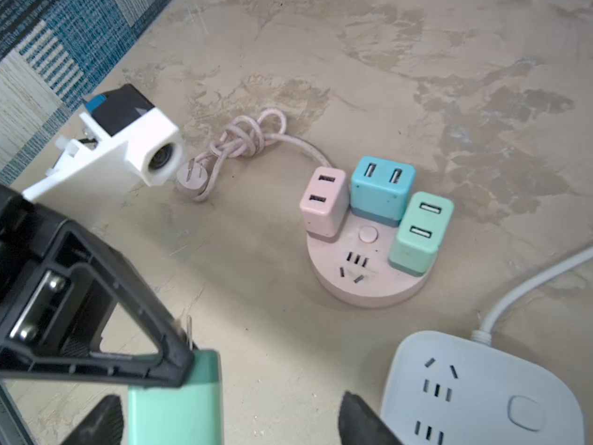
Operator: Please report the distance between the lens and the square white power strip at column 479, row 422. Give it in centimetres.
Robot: 21.3
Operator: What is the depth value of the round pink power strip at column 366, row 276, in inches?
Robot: 10.4
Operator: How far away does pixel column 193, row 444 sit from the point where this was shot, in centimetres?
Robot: 12.3
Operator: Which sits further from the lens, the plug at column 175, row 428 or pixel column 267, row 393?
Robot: pixel column 267, row 393
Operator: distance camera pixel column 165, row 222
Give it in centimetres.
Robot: 35.9
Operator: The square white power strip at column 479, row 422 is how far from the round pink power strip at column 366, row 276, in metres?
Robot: 0.105
